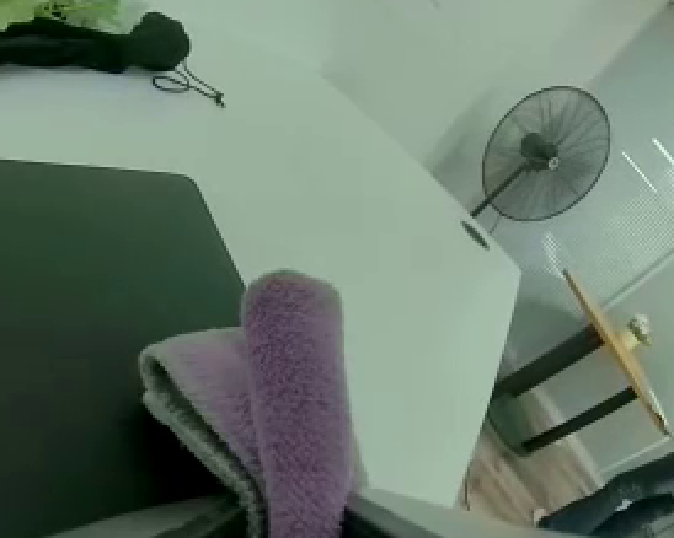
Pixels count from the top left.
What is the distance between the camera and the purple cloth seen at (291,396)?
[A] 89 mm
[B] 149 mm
A
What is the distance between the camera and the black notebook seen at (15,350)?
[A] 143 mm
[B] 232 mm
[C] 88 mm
C
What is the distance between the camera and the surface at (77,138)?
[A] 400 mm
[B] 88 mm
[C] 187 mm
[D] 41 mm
C
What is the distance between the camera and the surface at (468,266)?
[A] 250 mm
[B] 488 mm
B
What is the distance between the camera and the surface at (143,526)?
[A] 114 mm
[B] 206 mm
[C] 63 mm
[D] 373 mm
C
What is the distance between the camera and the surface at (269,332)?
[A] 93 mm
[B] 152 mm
A
